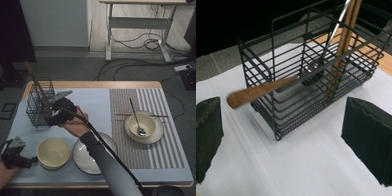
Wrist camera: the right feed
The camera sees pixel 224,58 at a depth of 126 centimeters.
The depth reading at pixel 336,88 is 28 centimeters.
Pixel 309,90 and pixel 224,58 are 111 centimeters apart.
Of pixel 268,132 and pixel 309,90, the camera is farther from pixel 309,90.
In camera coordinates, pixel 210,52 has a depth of 113 centimeters.
